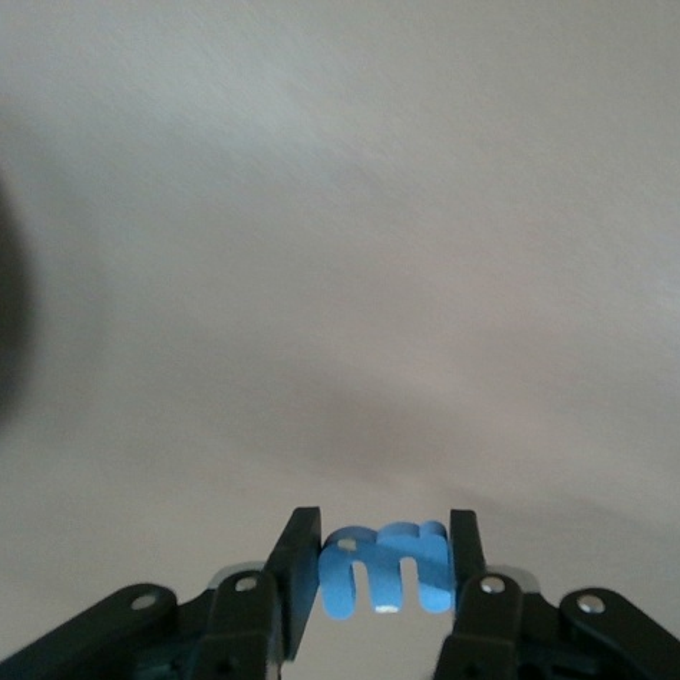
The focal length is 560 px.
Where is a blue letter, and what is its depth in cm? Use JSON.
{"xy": [385, 571], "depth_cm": 15.0}
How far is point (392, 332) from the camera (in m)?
0.217
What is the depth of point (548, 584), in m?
0.226
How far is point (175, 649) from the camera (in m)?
0.105
